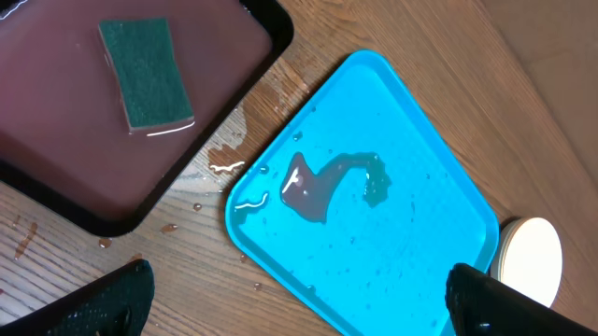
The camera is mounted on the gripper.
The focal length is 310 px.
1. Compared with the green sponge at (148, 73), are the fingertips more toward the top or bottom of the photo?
Bottom.
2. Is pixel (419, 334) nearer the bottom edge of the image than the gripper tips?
Yes.
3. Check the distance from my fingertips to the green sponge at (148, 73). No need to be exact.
9in.
